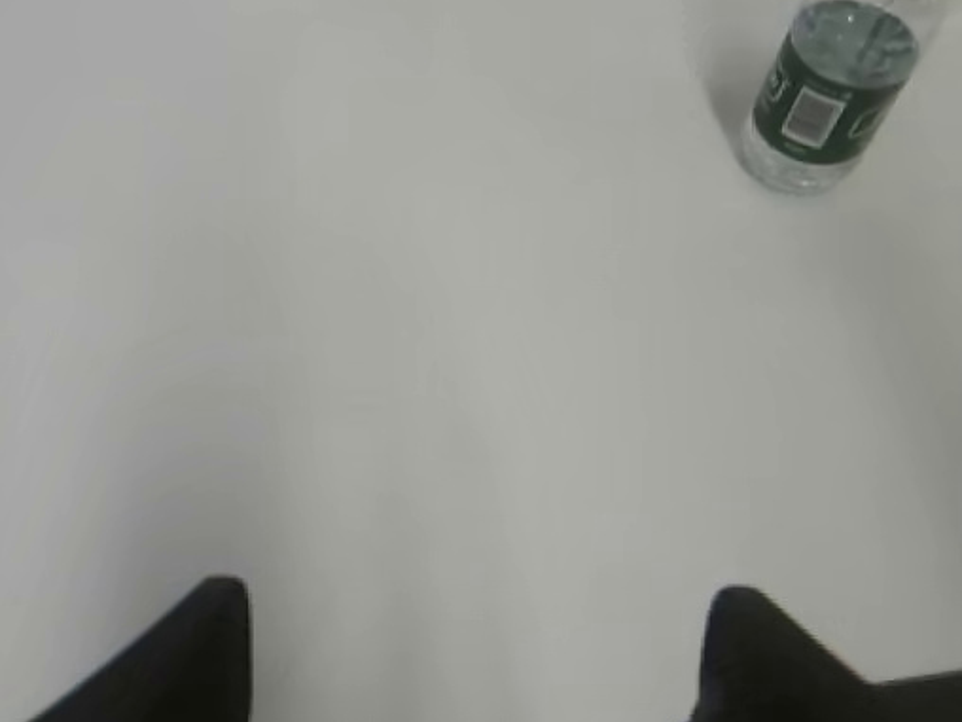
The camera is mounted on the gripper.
Input: Tell me whether the bottle is left or right of the end effector.
Output: right
Input: Along the gripper's pointing direction, would the bottle lie beyond a 600 millimeters advance?
Output: Nope
